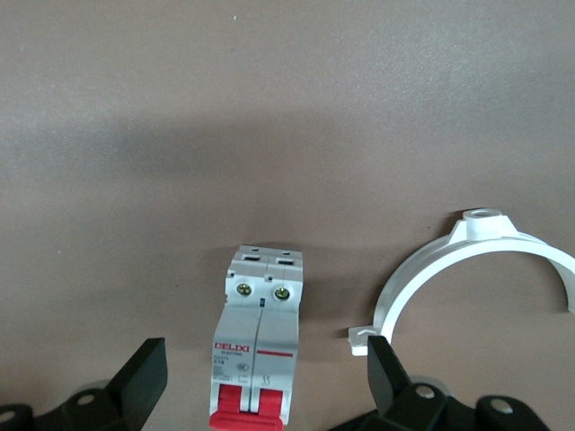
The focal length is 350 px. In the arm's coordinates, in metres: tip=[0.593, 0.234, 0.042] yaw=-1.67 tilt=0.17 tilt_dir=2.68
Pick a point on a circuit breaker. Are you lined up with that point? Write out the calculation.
Circuit breaker: at (260, 350)
Spot straight below the gripper: (266, 343)
Error right in the picture: about -0.001 m
Error up in the picture: about 0.007 m (as if seen from straight overhead; perspective puts the point's pixel below the landing spot)
Picture right, in the arm's axes = (cos(yaw), sin(yaw)) = (cos(-1.67), sin(-1.67)) = (-0.099, -0.995)
Picture up, in the arm's axes = (-sin(yaw), cos(yaw)) = (0.995, -0.099)
Move = error right * picture right + error up * picture up = -0.001 * (-0.099, -0.995) + 0.007 * (0.995, -0.099) = (0.007, 0.000) m
Target = tip + move = (0.593, 0.234) + (0.007, 0.000) = (0.600, 0.234) m
Length of the move = sqrt(0.007^2 + 0.000^2) = 0.007 m
Lined up (within 0.02 m)? 0.007 < 0.02, so yes
